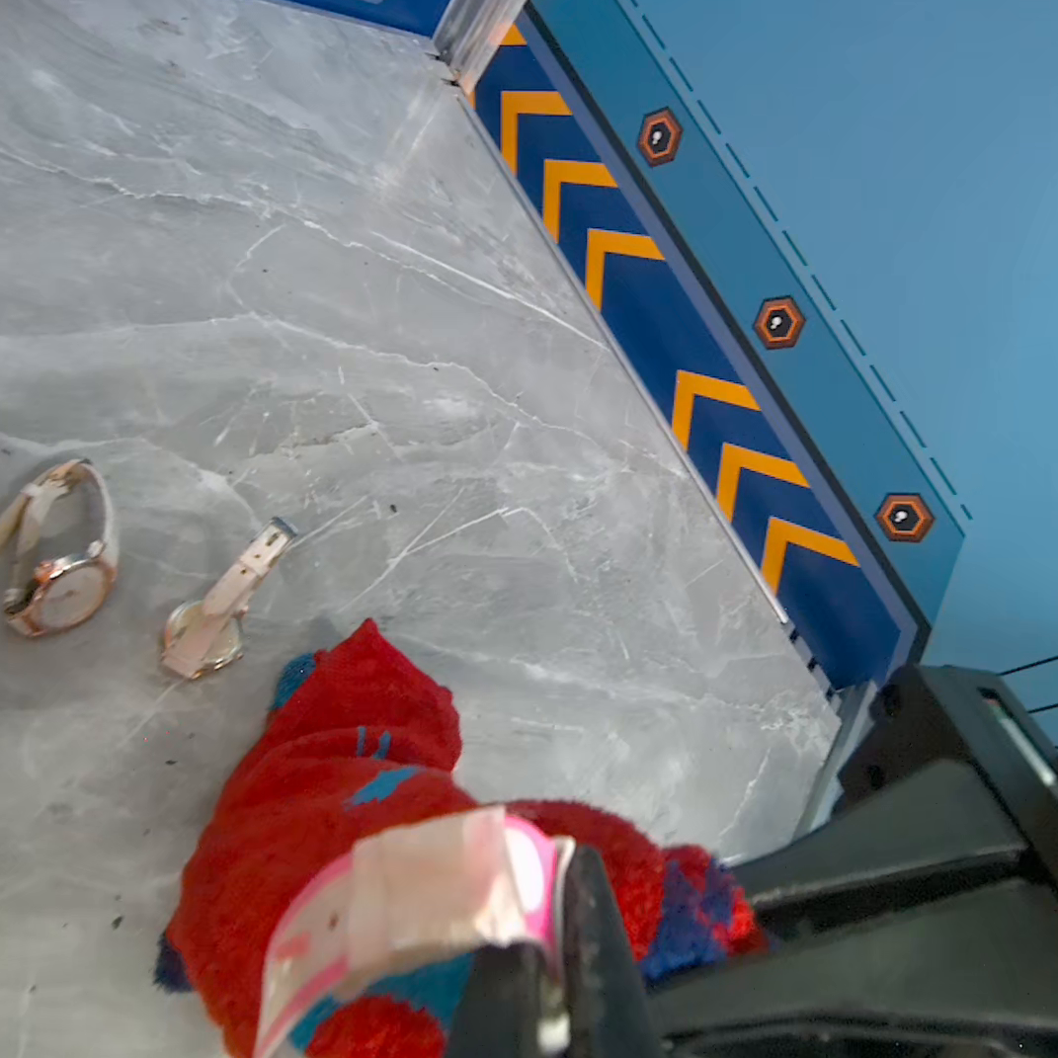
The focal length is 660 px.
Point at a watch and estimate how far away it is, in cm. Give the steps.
Location: (59, 590)
Opposite edges: (10, 504), (105, 599)
Span in the image = √((105 - 10)² + (599 - 504)²) = 134 px
Real span ≈ 5.0 cm
Distance = focal length × real span / span in the image = 660 × 5.0 / 134 = 24.6 cm
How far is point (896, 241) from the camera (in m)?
0.533
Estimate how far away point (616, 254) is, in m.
0.678
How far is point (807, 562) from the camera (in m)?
0.658
